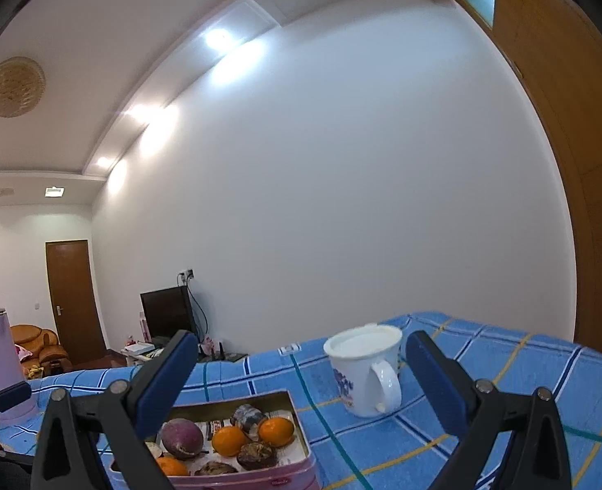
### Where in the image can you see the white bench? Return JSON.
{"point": null}

### distance from pixel (180, 307) to the purple round fruit at (183, 433) (cm)? Return JSON.
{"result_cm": 174.1}

### camera to pixel (120, 297) longer than camera to the white mug? Return JSON.
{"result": true}

